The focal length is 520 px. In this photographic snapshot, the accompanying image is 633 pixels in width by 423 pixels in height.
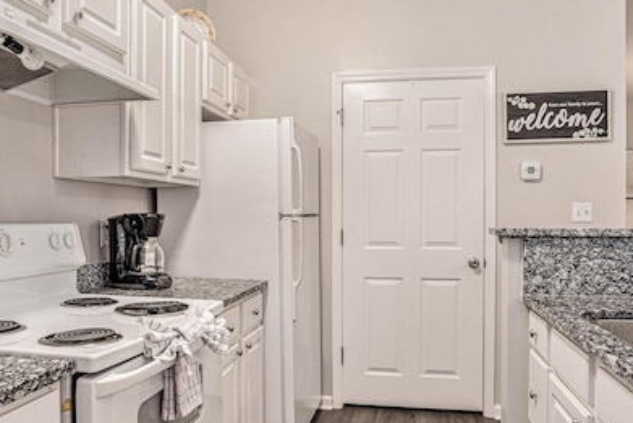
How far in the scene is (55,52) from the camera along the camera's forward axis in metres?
1.37

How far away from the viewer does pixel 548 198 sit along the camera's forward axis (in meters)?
3.18

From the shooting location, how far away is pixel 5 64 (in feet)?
4.78

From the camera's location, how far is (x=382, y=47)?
3364 mm

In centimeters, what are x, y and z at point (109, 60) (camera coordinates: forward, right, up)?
(188, -74, 54)

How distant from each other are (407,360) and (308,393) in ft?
2.41

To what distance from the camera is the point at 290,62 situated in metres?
3.46

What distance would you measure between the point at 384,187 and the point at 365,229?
0.97ft

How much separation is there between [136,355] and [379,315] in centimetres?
218

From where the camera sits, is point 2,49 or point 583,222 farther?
point 583,222

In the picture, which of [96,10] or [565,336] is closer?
[565,336]

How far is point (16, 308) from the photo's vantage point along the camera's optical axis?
5.62ft

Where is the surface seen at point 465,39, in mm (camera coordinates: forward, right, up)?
(3280, 931, 1070)

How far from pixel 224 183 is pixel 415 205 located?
1299mm

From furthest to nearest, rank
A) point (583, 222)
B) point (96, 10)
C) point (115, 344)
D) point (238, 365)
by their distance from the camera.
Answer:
1. point (583, 222)
2. point (238, 365)
3. point (96, 10)
4. point (115, 344)

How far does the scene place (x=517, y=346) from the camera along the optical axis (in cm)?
206

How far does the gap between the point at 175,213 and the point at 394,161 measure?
142cm

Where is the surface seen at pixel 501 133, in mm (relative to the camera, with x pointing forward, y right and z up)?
(3219, 1136, 477)

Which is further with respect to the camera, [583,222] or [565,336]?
[583,222]

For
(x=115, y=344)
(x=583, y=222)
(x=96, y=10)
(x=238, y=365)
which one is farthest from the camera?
(x=583, y=222)

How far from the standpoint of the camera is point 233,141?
2.58 metres

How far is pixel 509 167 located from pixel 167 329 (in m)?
2.44

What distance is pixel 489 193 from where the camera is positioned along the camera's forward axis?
10.5 feet
